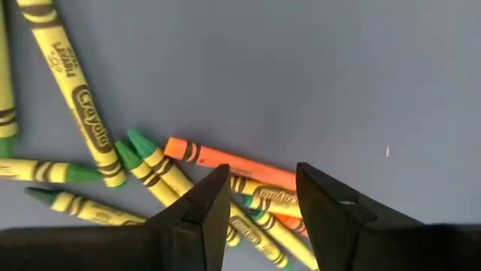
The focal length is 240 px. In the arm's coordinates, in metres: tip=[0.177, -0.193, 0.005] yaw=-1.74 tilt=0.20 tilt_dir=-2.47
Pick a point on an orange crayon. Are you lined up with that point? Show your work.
Orange crayon: pixel (225, 157)
Where the gripper would land: (260, 164)
Error right in the image ≈ -0.016 m
Error up in the image ≈ 0.006 m
Image right, in the arm's axes = (cos(yaw), sin(yaw)) = (cos(-1.74), sin(-1.74)) = (-0.168, -0.986)
Image up, in the arm's axes = (-sin(yaw), cos(yaw)) = (0.986, -0.168)
Move = error right × image right + error up × image up = -0.016 × (-0.168, -0.986) + 0.006 × (0.986, -0.168) = (0.009, 0.015) m
New position = tip + move = (0.177, -0.193) + (0.009, 0.015) = (0.186, -0.178) m
Length of the move = √(0.009² + 0.015²) = 0.017 m
Lined up (within 0.02 m)? 0.017 < 0.02, so yes
